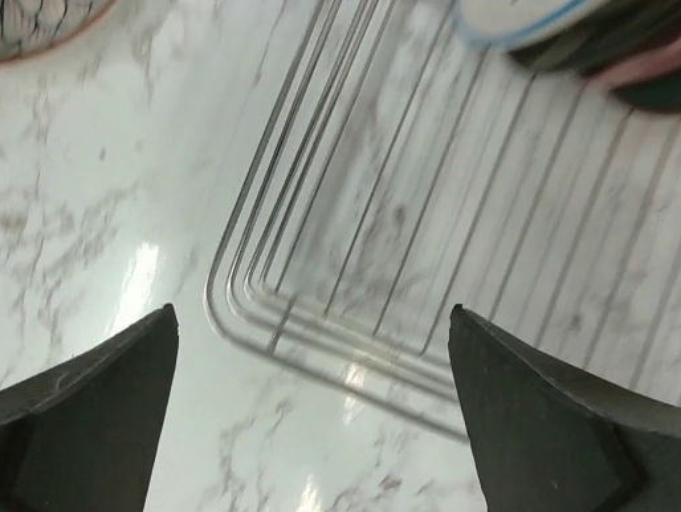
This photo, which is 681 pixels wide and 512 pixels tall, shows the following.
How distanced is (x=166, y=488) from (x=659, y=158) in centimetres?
36.8

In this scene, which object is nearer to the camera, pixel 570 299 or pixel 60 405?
pixel 60 405

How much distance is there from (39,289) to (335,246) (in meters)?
0.183

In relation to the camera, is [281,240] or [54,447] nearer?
[54,447]

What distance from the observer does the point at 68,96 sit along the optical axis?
1.014ft

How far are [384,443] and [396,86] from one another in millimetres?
219

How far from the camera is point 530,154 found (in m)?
0.326

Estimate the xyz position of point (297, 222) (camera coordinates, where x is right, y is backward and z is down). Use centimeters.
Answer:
(-2.7, -31.6, -2.1)

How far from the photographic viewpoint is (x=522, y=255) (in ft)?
1.066

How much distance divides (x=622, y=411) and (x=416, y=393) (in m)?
0.247

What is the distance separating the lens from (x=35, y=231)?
0.306 m

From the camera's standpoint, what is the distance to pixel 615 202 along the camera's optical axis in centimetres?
32.9

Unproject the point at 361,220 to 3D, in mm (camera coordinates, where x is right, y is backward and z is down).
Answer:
(12, -319, -22)

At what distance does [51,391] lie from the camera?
8.7cm

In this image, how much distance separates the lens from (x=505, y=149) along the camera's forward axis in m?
0.325

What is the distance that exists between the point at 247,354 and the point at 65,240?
0.131 meters

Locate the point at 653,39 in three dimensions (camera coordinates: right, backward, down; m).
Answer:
(0.121, -0.203, -0.084)

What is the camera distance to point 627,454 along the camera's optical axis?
2.62 inches

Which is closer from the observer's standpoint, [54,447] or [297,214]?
[54,447]

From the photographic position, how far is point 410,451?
31.8cm

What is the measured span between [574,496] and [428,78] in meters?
0.285
